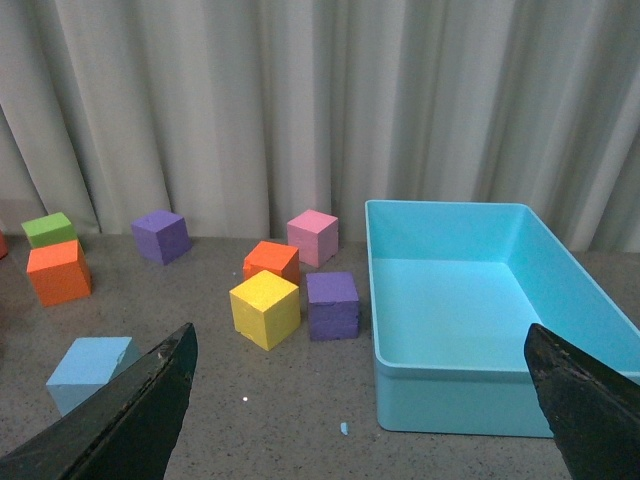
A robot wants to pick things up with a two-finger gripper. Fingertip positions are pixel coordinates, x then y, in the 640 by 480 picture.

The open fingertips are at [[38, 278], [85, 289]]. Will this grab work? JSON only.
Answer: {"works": false, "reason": "finger_hits_object"}

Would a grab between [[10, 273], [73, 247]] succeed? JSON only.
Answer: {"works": false, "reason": "misses"}

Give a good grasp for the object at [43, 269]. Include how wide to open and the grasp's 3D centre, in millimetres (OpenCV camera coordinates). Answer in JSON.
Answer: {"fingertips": [[27, 281], [93, 264]], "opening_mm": 83, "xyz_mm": [-369, 40, 563]}

